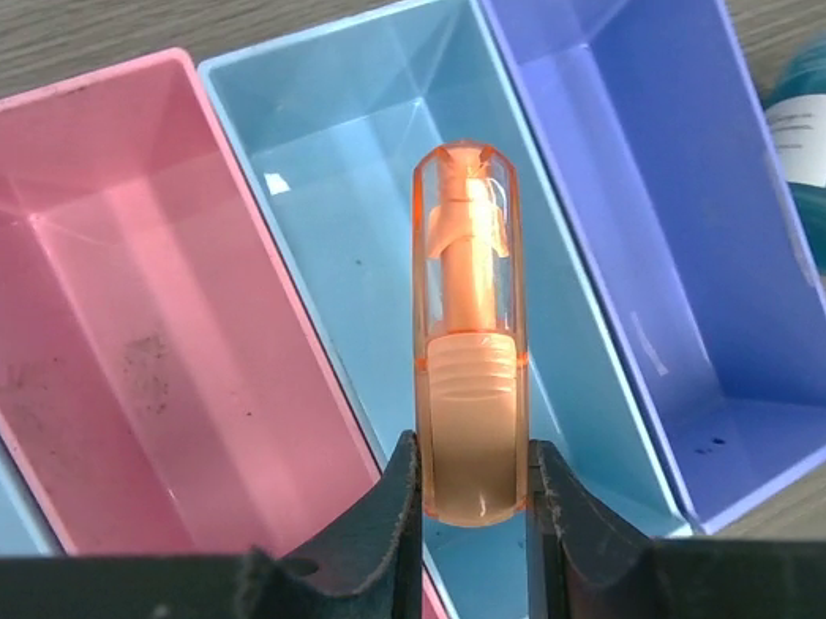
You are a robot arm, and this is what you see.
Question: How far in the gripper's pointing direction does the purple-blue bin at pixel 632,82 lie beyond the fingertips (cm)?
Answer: It's 15.1 cm.

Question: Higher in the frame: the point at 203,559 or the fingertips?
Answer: In the frame, the fingertips appear higher than the point at 203,559.

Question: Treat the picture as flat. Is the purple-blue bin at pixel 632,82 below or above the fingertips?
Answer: In the picture, the purple-blue bin at pixel 632,82 is above the fingertips.

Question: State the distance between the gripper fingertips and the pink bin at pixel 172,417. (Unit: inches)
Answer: About 5.0 in straight-line.

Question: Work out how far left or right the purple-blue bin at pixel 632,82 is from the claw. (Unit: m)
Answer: About 0.055 m right.

